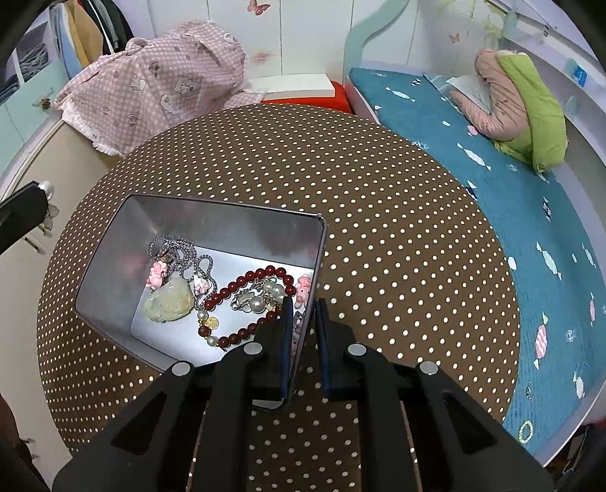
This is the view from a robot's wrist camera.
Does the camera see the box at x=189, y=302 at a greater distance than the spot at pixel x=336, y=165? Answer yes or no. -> No.
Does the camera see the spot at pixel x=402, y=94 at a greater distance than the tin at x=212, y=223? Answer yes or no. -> Yes.
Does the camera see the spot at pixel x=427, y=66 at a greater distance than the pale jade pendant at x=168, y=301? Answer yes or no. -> Yes.
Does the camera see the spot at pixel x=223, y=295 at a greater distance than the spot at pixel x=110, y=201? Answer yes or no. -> No.
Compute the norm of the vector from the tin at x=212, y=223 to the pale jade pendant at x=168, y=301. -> Straight line: 69 millimeters.
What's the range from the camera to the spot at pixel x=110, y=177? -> 251 millimeters from the camera.
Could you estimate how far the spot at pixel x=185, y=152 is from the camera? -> Maybe 260 millimeters.
